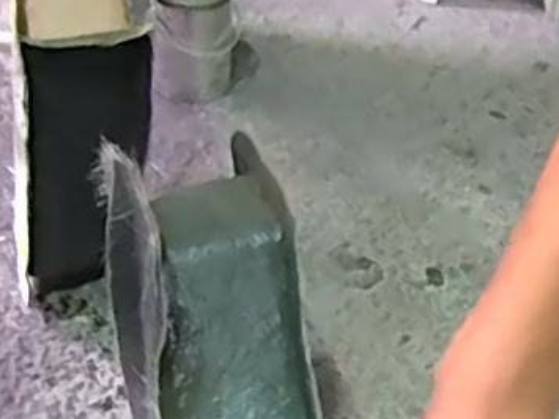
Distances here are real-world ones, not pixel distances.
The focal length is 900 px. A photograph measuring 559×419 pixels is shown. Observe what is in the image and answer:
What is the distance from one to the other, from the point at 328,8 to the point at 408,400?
1106 mm

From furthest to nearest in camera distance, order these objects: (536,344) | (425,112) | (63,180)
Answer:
(425,112), (63,180), (536,344)

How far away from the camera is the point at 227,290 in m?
0.858

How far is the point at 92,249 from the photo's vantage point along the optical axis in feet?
4.303

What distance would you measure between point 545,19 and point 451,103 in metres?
0.427

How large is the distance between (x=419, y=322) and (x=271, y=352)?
0.538 m

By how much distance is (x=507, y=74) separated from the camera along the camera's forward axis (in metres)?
1.927

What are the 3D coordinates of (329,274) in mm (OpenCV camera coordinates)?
(79, 103, 1412)

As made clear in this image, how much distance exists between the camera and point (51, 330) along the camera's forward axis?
1260mm

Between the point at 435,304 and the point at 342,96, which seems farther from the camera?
the point at 342,96

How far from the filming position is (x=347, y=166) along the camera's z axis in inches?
63.52

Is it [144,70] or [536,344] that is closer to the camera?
[536,344]

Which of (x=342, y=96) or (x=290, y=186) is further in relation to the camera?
(x=342, y=96)

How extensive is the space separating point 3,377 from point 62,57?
1.494ft

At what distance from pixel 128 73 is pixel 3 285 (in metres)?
0.399

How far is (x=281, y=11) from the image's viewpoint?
2.006 m

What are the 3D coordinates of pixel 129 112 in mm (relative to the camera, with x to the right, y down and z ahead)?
(-192, -124, 1156)

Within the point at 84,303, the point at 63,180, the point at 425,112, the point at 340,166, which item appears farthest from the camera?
the point at 425,112

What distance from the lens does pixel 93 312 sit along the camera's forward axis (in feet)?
4.268

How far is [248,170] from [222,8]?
2.519 feet

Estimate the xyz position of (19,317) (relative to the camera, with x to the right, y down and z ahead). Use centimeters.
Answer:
(-36.8, 15.3, 127.3)

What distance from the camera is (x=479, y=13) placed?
2104 millimetres

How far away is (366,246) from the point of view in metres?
1.472
